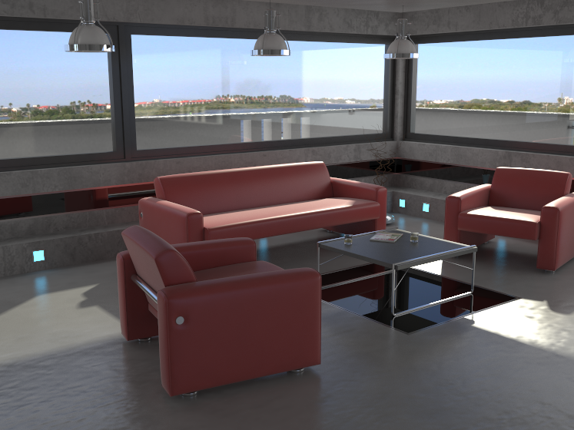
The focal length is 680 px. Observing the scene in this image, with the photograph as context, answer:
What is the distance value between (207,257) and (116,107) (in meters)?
3.14

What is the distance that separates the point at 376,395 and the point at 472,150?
5.64 metres

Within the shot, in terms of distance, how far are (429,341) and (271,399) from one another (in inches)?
57.1

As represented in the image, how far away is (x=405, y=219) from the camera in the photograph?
919cm

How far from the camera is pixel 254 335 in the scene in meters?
4.13

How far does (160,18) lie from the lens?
7.50 meters

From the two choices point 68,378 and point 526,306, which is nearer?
point 68,378

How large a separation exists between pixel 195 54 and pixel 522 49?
4.00m

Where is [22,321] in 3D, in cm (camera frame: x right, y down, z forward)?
(-208, 84, 533)

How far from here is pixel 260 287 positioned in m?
4.10

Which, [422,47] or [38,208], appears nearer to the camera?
[38,208]

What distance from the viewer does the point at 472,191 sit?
289 inches

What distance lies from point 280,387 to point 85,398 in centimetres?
117

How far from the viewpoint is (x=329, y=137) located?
936 cm

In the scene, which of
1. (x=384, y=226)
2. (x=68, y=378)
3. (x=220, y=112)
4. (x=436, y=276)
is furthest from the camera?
(x=220, y=112)

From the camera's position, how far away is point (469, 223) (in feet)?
22.8

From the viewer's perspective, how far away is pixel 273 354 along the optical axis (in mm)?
4212

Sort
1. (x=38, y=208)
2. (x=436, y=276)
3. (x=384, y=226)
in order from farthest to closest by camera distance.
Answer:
(x=384, y=226), (x=38, y=208), (x=436, y=276)

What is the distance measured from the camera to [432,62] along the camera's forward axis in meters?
9.60

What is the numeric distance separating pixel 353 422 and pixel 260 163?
5230mm

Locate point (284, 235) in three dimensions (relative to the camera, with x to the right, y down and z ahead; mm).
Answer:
(-28, 248, 8293)

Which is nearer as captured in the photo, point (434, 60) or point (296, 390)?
point (296, 390)

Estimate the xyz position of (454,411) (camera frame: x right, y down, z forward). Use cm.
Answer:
(95, 112, 387)
